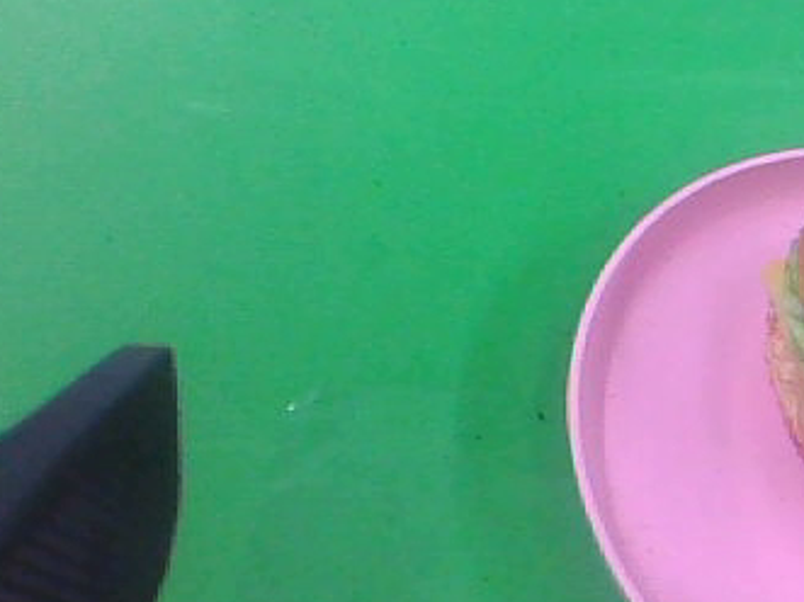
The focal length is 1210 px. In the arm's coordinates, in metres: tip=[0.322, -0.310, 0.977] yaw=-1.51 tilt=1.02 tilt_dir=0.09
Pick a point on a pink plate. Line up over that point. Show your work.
Pink plate: pixel (686, 457)
Where the gripper would land: below the picture
Error right in the picture ≈ 0.037 m
Error up in the picture ≈ 0.105 m
Picture right, in the arm's axes = (cos(yaw), sin(yaw)) = (cos(-1.51), sin(-1.51)) = (0.061, -0.998)
Picture up, in the arm's axes = (-sin(yaw), cos(yaw)) = (0.998, 0.061)
Move = error right * picture right + error up * picture up = 0.037 * (0.061, -0.998) + 0.105 * (0.998, 0.061) = (0.107, -0.031) m
New position = tip + move = (0.322, -0.310) + (0.107, -0.031) = (0.429, -0.341) m
Distance to move = sqrt(0.107^2 + (-0.031)^2) = 0.111 m
Lined up before the move (within 0.02 m)? 0.111 >= 0.02, so no
